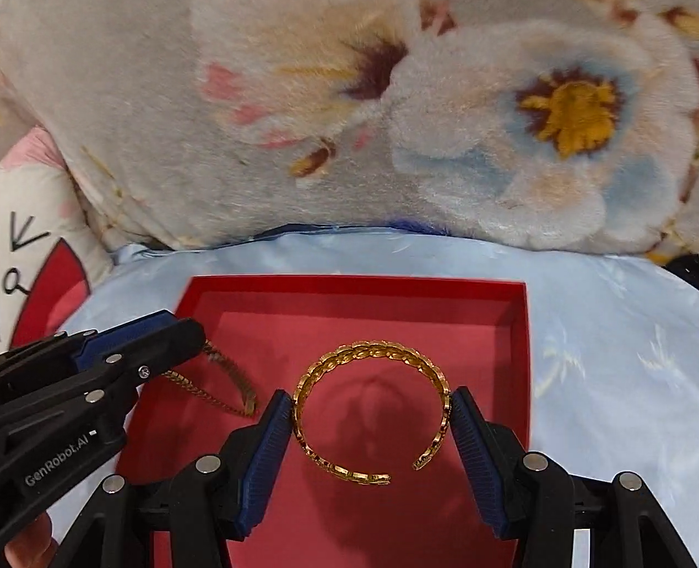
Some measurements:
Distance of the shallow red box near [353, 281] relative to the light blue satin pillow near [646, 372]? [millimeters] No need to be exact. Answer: 209 millimeters.
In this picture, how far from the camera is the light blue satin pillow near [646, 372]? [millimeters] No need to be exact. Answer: 157 millimeters.
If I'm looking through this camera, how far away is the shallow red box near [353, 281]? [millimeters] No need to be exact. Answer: 211 millimeters.
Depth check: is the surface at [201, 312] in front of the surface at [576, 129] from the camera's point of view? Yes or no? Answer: No.
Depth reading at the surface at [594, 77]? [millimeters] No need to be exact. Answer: 127 millimeters.
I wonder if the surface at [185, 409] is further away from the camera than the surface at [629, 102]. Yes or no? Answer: Yes.
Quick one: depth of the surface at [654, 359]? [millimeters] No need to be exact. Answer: 159 millimeters.
